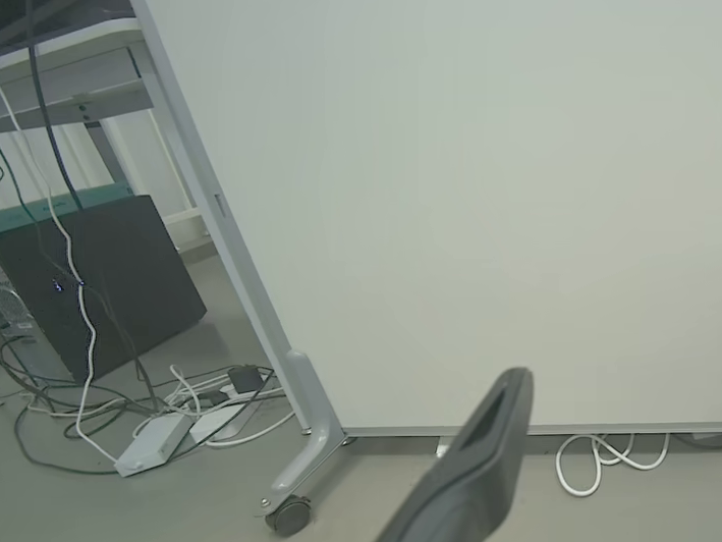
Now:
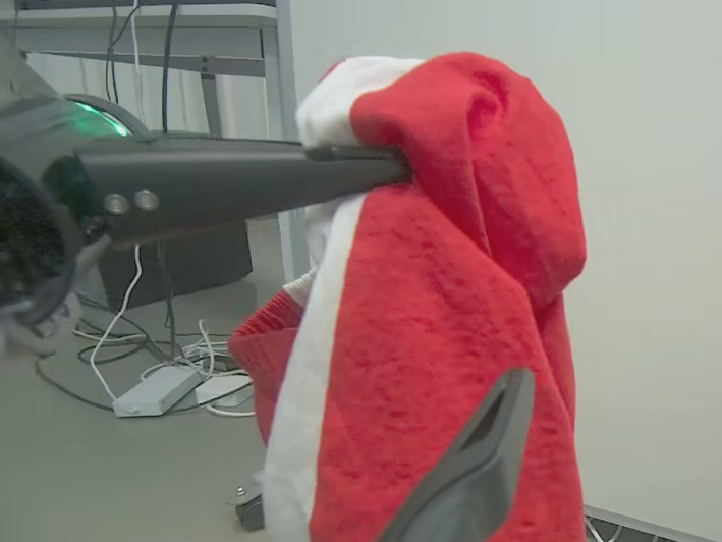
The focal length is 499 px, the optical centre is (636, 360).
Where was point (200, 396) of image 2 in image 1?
[196, 436]
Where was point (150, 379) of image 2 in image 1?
[142, 434]
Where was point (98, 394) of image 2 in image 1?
[96, 463]
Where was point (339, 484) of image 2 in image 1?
moved
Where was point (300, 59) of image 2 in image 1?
[175, 59]
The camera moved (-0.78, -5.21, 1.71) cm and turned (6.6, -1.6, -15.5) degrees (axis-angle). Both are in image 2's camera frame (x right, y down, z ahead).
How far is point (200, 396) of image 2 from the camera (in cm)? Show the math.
Same point in image 1: (196, 436)
Lens distortion: too large to triangulate
Depth ≈ 108.4 cm
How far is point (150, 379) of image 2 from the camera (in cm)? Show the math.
Same point in image 1: (142, 434)
Lens distortion: too large to triangulate
Depth ≈ 109.3 cm
